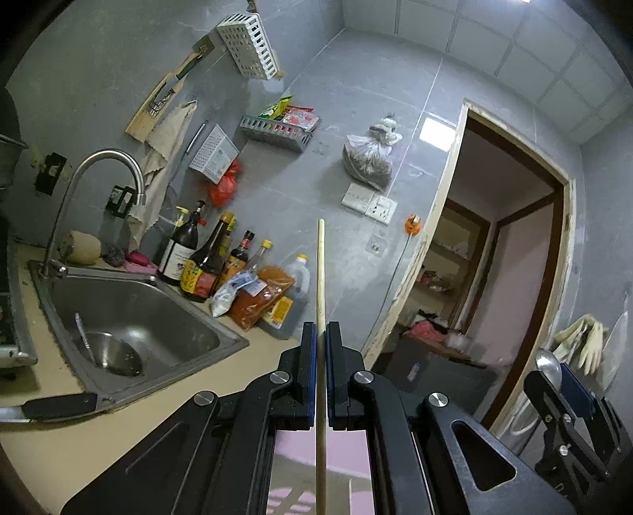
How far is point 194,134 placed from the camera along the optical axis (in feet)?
1.950

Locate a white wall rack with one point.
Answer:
[249, 44]

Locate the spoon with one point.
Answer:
[548,369]

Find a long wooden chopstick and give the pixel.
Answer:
(321, 269)

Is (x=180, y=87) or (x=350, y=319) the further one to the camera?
(x=350, y=319)

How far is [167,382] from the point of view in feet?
0.830

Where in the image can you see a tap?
(108, 154)

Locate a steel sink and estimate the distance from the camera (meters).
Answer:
(131,317), 0.483 meters

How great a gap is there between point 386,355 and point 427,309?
0.650m

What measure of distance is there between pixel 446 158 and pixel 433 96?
0.347 meters

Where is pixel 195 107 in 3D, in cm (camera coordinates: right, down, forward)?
(-34.7, -45.3, 51.2)

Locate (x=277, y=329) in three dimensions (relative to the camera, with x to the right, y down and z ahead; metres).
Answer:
(-0.117, 0.179, 0.677)

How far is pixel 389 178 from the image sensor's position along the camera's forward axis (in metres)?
0.744

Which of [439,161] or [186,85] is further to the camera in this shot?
[439,161]

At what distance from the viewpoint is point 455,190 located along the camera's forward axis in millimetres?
1910

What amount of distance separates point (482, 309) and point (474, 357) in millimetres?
401

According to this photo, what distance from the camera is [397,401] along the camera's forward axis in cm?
6.5

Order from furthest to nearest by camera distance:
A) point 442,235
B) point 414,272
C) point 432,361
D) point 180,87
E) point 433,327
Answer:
1. point 442,235
2. point 433,327
3. point 432,361
4. point 414,272
5. point 180,87

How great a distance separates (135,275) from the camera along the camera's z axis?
51.7cm

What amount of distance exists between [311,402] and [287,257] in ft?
2.410

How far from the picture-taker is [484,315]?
1500mm

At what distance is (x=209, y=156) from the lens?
2.087 feet
